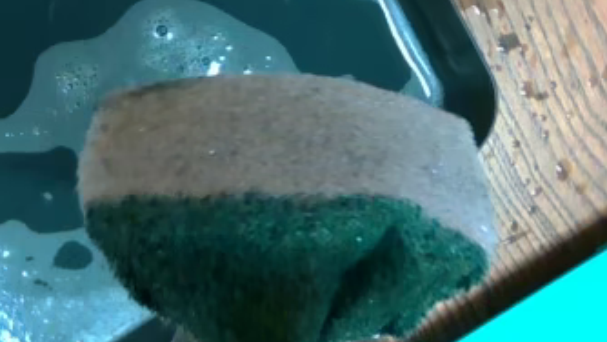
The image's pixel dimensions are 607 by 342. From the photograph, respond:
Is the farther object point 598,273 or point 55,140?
point 598,273

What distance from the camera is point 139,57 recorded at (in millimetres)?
240

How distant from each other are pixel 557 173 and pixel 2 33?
26.3cm

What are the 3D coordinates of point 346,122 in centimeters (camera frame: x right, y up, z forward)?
(0.5, 0.6, 7.5)

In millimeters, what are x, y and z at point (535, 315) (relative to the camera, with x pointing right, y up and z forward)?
(119, -75, 315)

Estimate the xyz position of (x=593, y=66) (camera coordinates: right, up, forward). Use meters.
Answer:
(0.139, 0.050, 0.294)

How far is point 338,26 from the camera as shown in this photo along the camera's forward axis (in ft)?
0.839

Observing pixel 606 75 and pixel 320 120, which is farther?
pixel 606 75

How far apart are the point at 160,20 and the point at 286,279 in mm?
192

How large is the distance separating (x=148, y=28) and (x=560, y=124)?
201 mm

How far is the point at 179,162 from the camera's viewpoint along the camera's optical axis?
0.070 m

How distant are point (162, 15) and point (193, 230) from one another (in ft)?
0.620

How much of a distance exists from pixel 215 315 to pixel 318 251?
15mm

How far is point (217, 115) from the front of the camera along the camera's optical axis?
0.239ft

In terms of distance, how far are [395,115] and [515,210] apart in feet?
0.800

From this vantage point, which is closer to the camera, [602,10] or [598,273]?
[602,10]

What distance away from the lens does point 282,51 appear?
253 mm

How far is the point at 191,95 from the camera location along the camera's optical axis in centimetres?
7.5

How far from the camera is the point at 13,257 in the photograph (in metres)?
0.247

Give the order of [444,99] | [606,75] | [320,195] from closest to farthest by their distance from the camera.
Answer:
1. [320,195]
2. [444,99]
3. [606,75]

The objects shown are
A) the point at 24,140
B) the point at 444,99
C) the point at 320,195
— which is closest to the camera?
the point at 320,195

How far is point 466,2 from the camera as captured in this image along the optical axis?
273 mm

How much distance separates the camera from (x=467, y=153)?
0.085 metres
